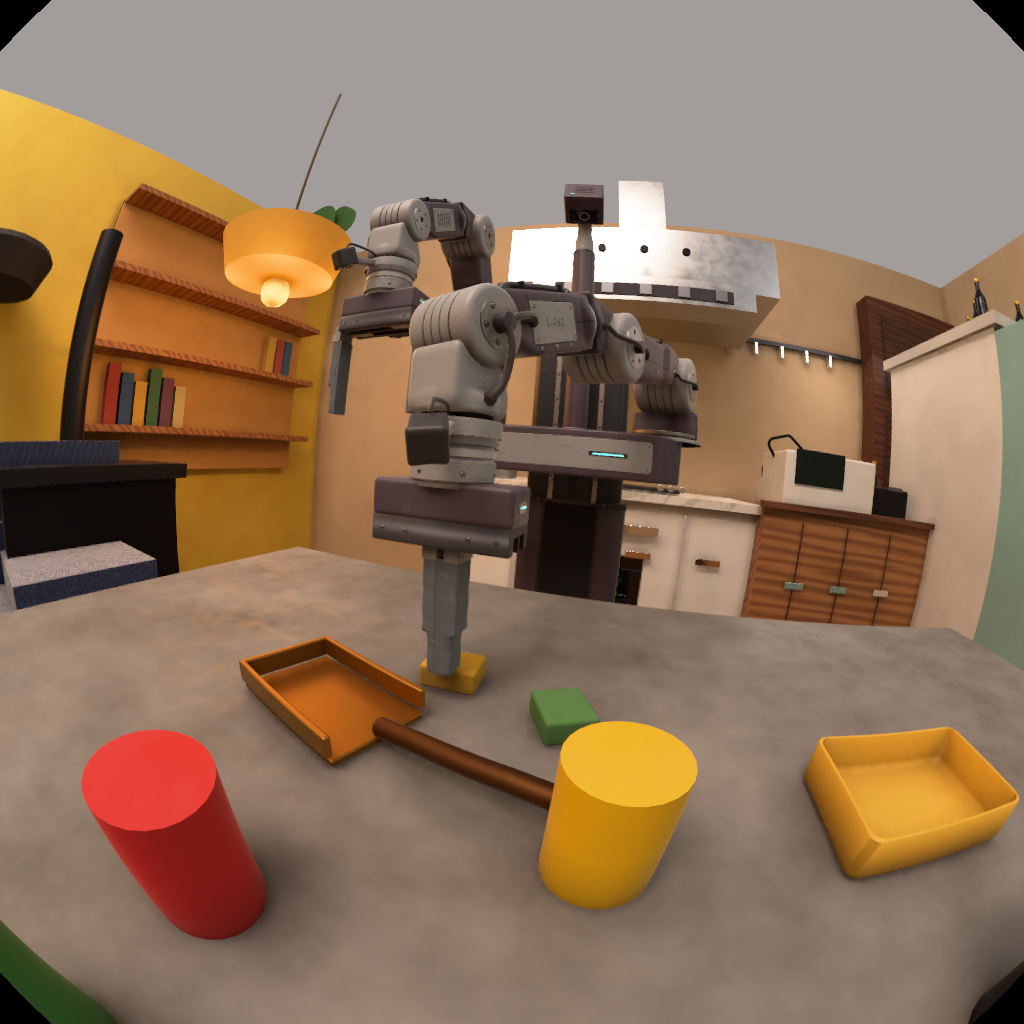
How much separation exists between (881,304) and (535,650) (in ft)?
10.141

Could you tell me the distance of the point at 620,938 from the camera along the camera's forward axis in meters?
0.109

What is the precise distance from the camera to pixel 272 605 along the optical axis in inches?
18.35

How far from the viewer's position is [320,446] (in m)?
3.139

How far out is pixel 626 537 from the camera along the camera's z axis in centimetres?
186.1

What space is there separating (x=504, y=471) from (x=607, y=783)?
76.56 inches

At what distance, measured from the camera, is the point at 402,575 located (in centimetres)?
67.8

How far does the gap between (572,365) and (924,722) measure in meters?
0.567

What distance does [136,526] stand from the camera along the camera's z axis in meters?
1.146

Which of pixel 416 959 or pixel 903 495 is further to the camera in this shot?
pixel 903 495

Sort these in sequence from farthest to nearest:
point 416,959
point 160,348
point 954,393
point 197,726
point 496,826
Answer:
point 160,348
point 954,393
point 197,726
point 496,826
point 416,959

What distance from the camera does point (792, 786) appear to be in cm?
19.7

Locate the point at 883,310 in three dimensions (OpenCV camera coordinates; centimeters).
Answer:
(241.9, -131.2, 169.8)

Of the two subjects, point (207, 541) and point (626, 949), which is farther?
point (207, 541)

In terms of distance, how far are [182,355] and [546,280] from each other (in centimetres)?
190.6

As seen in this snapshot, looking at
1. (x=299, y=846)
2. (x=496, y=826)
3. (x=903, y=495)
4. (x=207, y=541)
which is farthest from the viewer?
(x=207, y=541)

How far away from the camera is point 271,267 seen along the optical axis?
1.117m

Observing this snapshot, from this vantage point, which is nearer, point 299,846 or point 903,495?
point 299,846

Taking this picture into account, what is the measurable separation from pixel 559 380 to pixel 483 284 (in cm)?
69.6

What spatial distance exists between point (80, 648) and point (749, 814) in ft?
1.922

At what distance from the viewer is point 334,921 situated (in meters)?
0.106

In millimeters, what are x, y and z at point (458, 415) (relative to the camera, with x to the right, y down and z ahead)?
(-37, -66, 277)

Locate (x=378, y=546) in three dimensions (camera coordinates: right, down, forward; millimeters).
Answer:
(-1016, 263, 3044)
